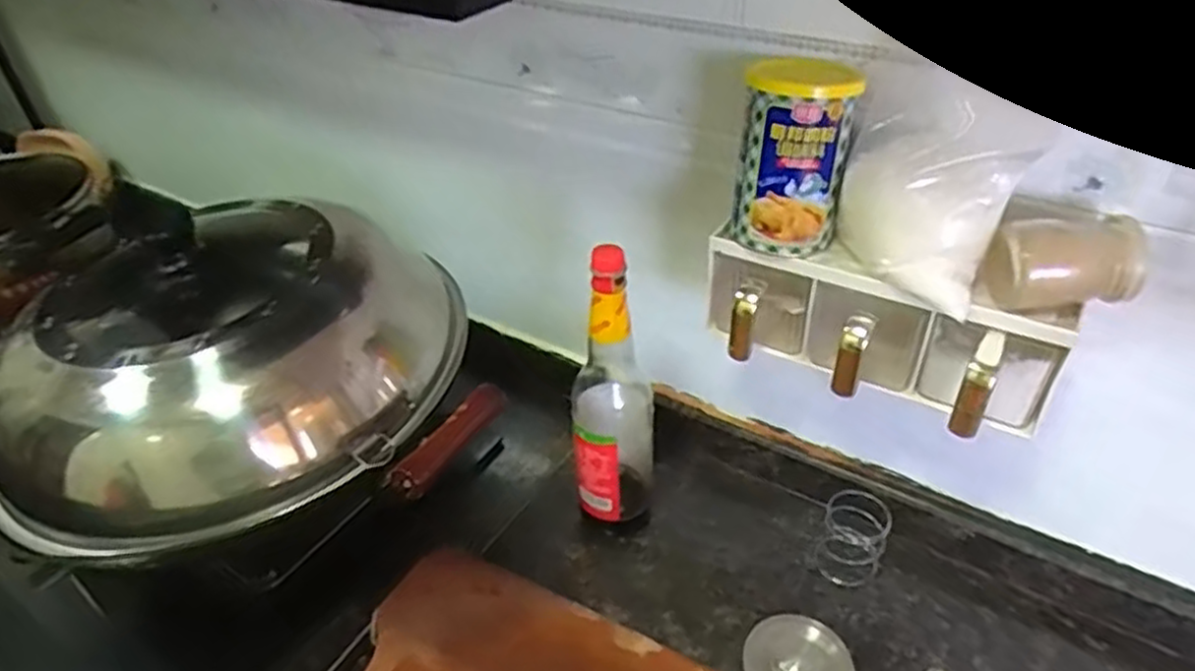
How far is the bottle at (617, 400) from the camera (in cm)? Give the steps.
Endpoints: (612, 244), (612, 522)
Real size ~ 23.2 cm
Size in the image = 522 - 244 = 278 px
Focal length ~ 750 px
Depth = focal length * real size / size in the image = 750 * 23.2 / 278 = 62.6 cm
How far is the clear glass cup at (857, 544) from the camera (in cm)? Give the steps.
Endpoints: (865, 491), (839, 586)
Real size ~ 8.6 cm
Size in the image = sqrt((865 - 839)**2 + (586 - 491)**2) = 98 px
Depth = focal length * real size / size in the image = 750 * 8.6 / 98 = 65.8 cm
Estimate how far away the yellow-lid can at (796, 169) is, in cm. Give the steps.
Endpoints: (810, 58), (777, 256)
Real size ~ 13.7 cm
Size in the image = sqrt((810 - 777)**2 + (256 - 58)**2) = 201 px
Depth = focal length * real size / size in the image = 750 * 13.7 / 201 = 51.1 cm
